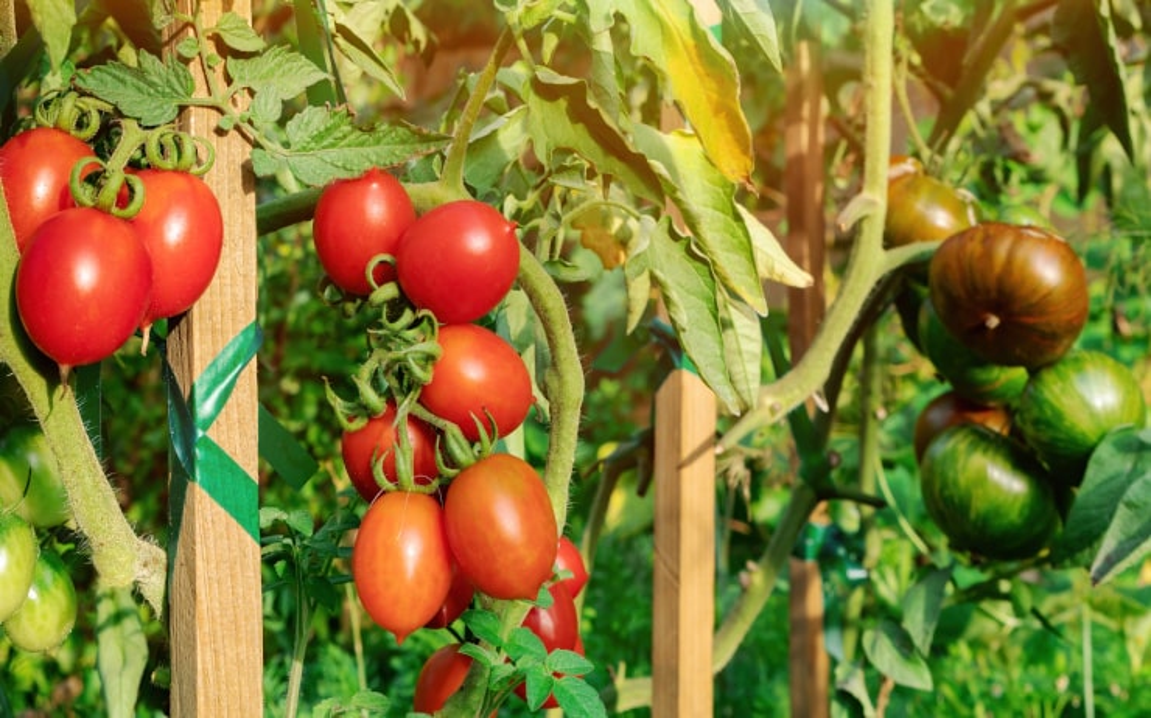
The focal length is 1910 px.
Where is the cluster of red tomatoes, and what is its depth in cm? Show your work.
Pixel: (462, 393)
Endpoints: (388, 174), (458, 683)
Apparent size = √((458 − 388)² + (683 − 174)²) = 514 px
Real size ≈ 21.2 cm
Distance = focal length × real size ÷ apparent size = 1910 × 21.2 ÷ 514 = 78.8 cm
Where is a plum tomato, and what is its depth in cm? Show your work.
Pixel: (83, 285)
Endpoints: (66, 367), (98, 210)
Apparent size = √((98 − 66)² + (367 − 210)²) = 160 px
Real size ≈ 6.1 cm
Distance = focal length × real size ÷ apparent size = 1910 × 6.1 ÷ 160 = 72.8 cm
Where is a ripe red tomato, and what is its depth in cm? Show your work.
Pixel: (178, 238)
Endpoints: (176, 171), (179, 313)
Apparent size = √((179 − 176)² + (313 − 171)²) = 142 px
Real size ≈ 5.6 cm
Distance = focal length × real size ÷ apparent size = 1910 × 5.6 ÷ 142 = 75.3 cm
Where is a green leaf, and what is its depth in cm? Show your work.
Pixel: (692, 308)
Endpoints: (660, 221), (733, 412)
Apparent size = √((733 − 660)² + (412 − 221)²) = 204 px
Real size ≈ 8.7 cm
Distance = focal length × real size ÷ apparent size = 1910 × 8.7 ÷ 204 = 81.5 cm
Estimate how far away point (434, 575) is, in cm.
79.2
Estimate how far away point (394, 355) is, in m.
0.785
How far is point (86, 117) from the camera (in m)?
0.790
